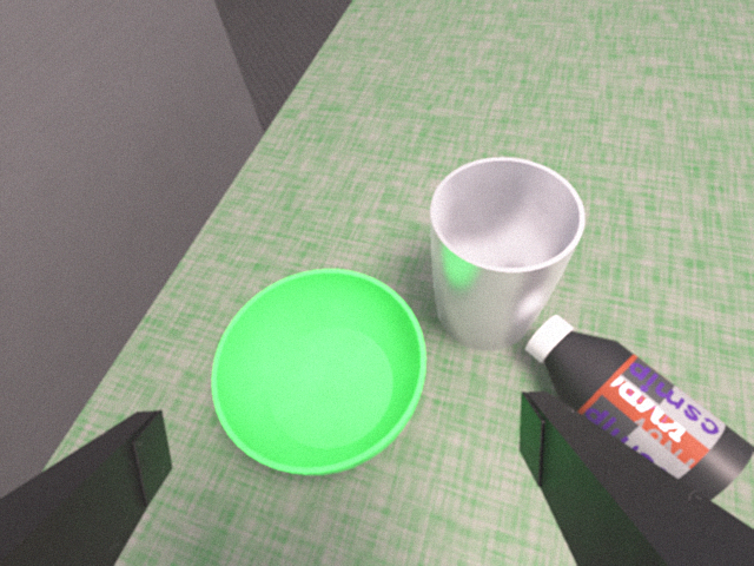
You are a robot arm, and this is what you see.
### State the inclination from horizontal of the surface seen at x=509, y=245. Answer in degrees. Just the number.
86

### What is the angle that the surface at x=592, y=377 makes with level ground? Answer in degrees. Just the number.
31

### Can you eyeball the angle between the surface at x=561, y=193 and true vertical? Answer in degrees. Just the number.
0

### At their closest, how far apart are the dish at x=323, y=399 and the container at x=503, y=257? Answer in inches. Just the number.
0.8

